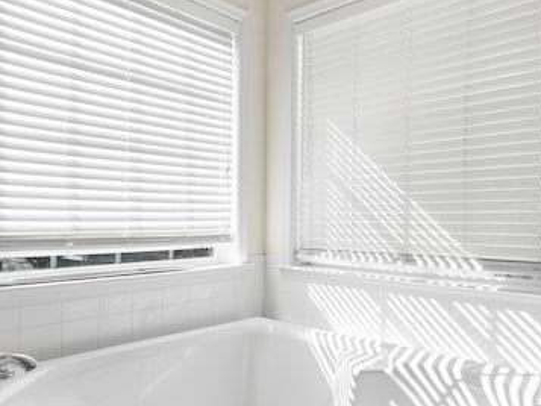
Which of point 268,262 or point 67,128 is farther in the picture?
point 268,262

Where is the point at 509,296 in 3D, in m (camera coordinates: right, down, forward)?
(0.84, 0.33, 1.75)

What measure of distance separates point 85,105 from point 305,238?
119 cm

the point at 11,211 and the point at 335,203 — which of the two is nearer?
the point at 11,211

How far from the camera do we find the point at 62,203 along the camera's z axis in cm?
184

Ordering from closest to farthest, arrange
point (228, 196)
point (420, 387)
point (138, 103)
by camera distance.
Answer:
1. point (420, 387)
2. point (138, 103)
3. point (228, 196)

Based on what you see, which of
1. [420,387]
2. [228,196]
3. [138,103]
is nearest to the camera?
[420,387]

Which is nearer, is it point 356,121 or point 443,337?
point 443,337

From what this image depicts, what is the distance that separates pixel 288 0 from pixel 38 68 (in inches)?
52.3

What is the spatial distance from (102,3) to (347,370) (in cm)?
170

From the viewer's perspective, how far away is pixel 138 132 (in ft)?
6.85

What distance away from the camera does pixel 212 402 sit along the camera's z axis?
2.01 meters

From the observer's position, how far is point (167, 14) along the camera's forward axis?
2218mm

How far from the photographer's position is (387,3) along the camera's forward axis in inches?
85.6

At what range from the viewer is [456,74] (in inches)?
77.3

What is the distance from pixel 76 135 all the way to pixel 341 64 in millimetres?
1226

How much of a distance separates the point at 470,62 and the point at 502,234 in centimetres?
66

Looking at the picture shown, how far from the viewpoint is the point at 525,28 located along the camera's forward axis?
70.9 inches

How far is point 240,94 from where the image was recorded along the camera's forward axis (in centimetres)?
254

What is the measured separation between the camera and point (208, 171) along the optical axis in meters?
2.39

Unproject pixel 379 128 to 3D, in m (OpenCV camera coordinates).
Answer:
(0.48, -0.32, 2.19)

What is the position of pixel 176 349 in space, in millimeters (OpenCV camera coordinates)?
(-373, 581, 1952)

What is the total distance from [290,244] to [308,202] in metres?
0.23
